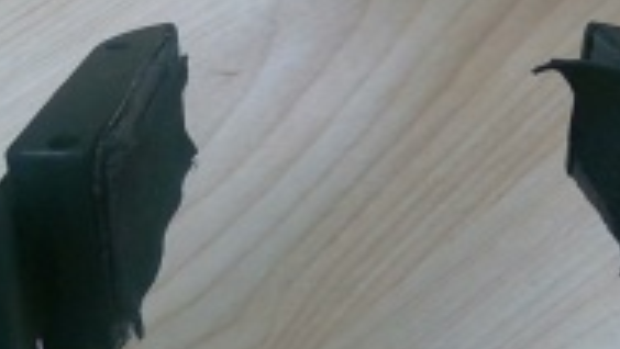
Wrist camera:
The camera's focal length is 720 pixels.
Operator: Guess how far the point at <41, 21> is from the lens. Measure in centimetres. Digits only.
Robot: 20.7
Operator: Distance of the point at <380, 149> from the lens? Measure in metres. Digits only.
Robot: 0.198
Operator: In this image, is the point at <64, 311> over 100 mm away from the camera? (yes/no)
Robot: No
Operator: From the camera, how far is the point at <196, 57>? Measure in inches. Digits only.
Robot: 8.1
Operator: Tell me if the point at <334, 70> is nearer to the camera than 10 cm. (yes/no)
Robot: No
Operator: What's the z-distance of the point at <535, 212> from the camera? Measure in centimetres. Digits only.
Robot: 19.4
